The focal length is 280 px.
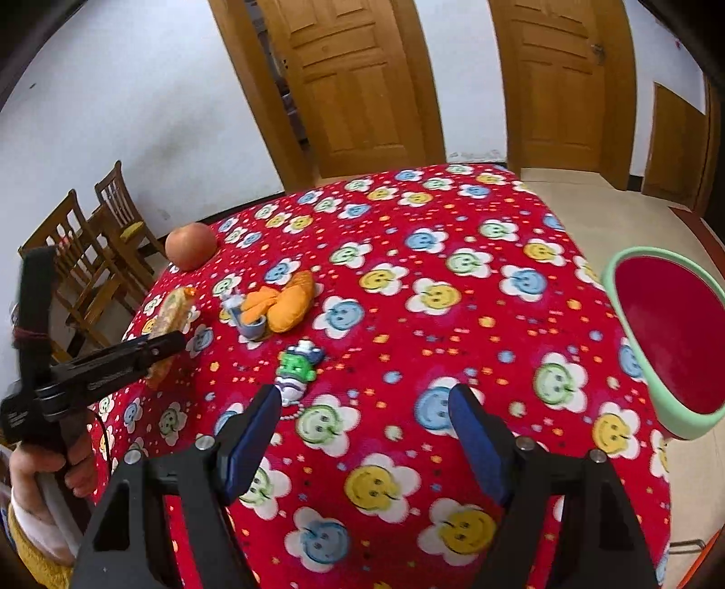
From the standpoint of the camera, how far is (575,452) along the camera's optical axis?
4.16 inches

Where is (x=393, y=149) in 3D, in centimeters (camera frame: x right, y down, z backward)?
(18.3, -102.2, -149.9)

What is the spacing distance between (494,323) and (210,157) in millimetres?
1884

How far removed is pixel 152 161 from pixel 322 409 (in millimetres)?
2189

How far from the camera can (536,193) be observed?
1.20 meters

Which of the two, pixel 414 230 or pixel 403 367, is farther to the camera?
pixel 414 230

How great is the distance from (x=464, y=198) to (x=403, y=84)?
1422mm

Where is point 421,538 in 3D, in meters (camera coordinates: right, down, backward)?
(0.029, 0.111, -0.103)

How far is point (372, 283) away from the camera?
0.735 ft

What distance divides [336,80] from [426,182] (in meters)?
1.53

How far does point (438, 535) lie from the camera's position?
102 millimetres

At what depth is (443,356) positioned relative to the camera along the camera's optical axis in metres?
0.17

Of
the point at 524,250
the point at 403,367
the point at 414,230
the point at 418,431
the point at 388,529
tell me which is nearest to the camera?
the point at 388,529

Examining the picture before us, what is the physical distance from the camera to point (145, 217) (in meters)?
1.71

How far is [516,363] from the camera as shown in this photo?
0.15 m

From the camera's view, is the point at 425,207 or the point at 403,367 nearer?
the point at 403,367

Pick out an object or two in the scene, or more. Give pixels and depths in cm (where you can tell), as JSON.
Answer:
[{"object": "red smiley-flower tablecloth", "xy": [408, 317], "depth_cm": 19.4}, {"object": "green-rimmed red bin", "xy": [657, 340]}]

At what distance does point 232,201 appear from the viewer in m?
1.63
